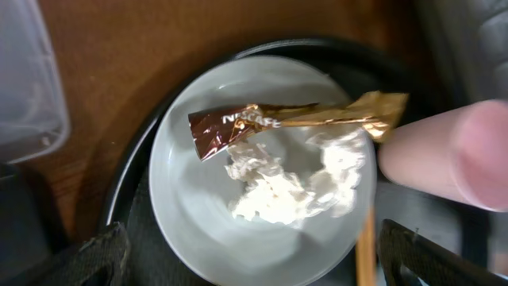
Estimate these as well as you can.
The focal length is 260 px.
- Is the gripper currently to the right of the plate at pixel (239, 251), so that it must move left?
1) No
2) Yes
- 2
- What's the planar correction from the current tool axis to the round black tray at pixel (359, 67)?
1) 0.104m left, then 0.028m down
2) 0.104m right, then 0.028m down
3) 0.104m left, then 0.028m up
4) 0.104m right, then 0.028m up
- 4
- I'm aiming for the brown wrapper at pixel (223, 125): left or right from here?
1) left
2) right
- 1
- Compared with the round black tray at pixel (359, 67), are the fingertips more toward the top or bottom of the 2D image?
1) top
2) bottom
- 2
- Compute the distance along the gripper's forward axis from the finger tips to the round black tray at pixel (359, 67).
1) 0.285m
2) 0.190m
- 2
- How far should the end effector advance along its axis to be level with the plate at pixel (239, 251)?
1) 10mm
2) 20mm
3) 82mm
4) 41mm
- 3
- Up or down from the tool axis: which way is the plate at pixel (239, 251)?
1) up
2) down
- 2
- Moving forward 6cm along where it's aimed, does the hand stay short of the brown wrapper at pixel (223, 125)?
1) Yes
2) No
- 1
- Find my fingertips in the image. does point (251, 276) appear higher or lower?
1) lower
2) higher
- 1
